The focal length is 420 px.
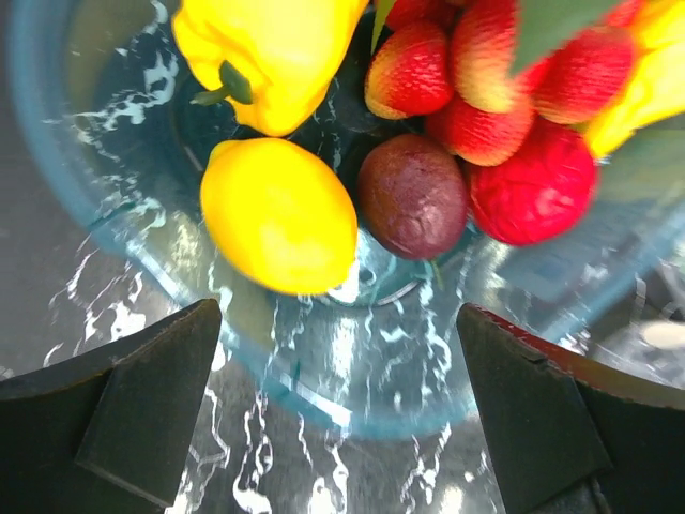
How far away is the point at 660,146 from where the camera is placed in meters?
0.221

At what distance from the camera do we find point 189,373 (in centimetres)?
12.2

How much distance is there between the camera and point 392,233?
0.667ft

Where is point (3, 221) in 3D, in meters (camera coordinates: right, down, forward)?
(-0.185, -0.022, 0.225)

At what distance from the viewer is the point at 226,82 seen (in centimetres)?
17.9

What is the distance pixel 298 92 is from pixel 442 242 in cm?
9.7

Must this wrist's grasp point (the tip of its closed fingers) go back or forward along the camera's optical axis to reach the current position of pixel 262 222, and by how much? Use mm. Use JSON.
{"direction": "forward", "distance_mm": 29}

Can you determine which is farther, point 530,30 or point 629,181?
point 629,181

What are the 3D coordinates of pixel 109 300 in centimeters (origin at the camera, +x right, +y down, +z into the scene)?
(-13.7, 2.3, 24.2)

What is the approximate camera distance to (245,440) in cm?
27.5

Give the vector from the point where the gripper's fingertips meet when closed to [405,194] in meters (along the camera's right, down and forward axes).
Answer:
(0.030, -0.050, 0.047)

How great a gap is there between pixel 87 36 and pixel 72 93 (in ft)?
0.097

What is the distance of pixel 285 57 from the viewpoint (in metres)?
0.161

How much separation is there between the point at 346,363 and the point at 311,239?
119 millimetres

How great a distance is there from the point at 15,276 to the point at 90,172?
0.240 feet

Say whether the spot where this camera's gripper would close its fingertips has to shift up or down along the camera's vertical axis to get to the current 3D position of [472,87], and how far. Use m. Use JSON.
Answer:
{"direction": "up", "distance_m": 0.084}

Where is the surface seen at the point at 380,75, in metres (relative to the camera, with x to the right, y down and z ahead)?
(0.016, -0.080, 0.179)

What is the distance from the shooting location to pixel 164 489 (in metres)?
0.106

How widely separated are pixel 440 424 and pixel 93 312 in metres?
0.238

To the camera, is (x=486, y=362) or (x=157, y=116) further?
(x=157, y=116)

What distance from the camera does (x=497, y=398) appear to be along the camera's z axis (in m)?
0.115

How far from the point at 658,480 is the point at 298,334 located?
21.9 centimetres

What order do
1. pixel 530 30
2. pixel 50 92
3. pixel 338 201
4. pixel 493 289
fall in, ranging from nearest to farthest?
pixel 530 30, pixel 338 201, pixel 50 92, pixel 493 289

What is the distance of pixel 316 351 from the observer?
269 mm

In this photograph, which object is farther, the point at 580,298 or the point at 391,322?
the point at 391,322

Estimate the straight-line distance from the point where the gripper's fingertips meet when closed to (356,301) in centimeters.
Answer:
11.7

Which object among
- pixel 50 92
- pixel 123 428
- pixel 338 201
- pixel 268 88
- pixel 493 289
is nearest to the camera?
pixel 123 428
